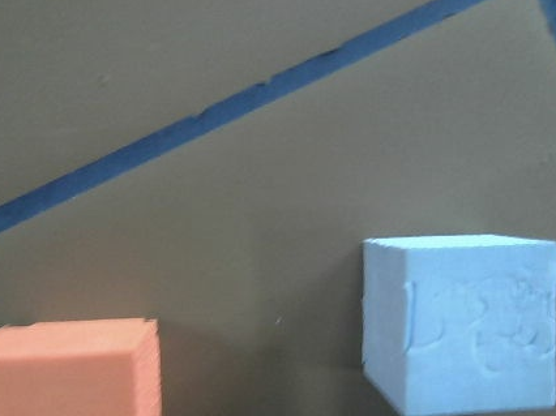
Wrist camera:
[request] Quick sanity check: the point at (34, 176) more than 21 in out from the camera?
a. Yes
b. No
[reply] b.
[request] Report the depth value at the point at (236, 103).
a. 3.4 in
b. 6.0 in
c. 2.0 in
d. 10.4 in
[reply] d.
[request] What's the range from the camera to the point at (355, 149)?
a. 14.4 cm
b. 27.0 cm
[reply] b.
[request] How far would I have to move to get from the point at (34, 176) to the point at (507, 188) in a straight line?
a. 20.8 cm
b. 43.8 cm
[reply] a.
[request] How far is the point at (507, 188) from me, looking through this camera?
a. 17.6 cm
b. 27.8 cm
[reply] b.
